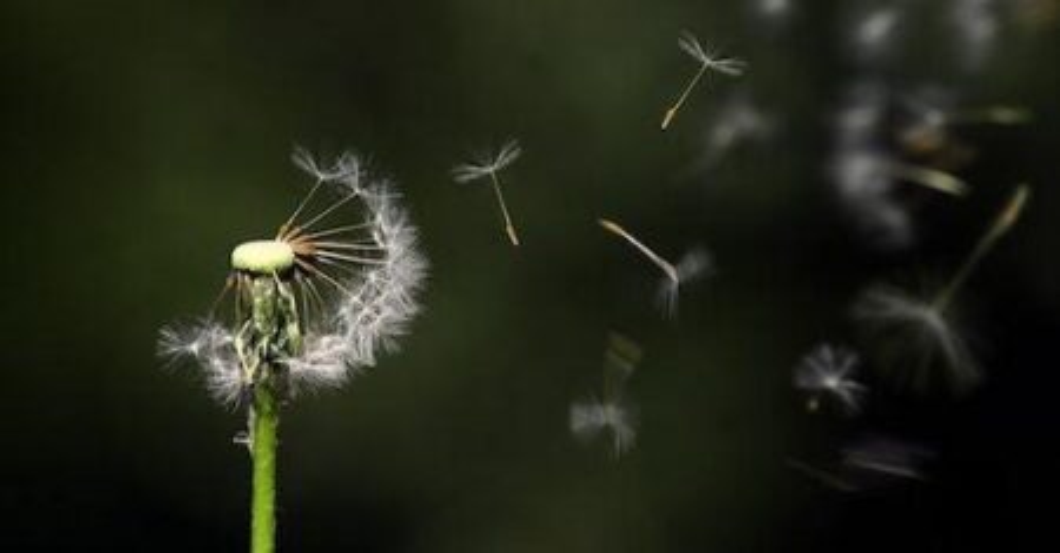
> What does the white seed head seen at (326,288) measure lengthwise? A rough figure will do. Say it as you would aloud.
thirty-nine millimetres
